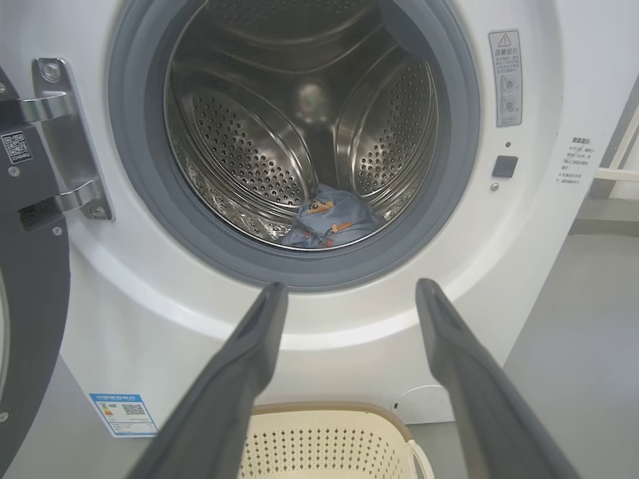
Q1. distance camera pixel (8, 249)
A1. ~9.4 in.

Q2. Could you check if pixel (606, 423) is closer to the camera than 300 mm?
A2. No.

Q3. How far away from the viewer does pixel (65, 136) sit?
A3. ~10.5 in.

